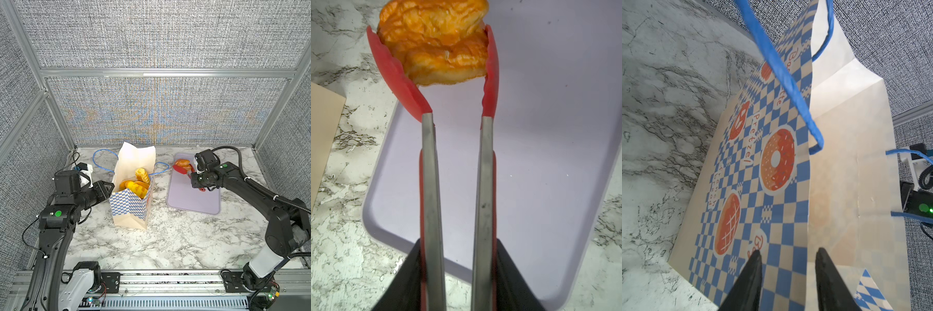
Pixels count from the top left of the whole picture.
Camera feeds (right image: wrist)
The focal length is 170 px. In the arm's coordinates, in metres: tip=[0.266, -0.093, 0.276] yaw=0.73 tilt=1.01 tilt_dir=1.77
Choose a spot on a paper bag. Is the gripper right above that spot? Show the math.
Paper bag: at (774, 161)
Going straight down, the gripper lands at: (785, 254)
Error right in the picture ≈ 0.004 m
Error up in the picture ≈ 0.055 m
Picture right, in the arm's axes = (cos(yaw), sin(yaw)) = (cos(0.73), sin(0.73)) = (0.745, 0.667)
Picture up, in the arm's axes = (-sin(yaw), cos(yaw)) = (-0.667, 0.745)
Move = error right × picture right + error up × picture up = 0.004 × (0.745, 0.667) + 0.055 × (-0.667, 0.745) = (-0.034, 0.044) m
New position = tip + move = (0.266, -0.093) + (-0.034, 0.044) = (0.232, -0.049) m
Distance to move = √((-0.034)² + 0.044²) = 0.056 m
Lined up (within 0.02 m)? 0.056 ≥ 0.02, so no
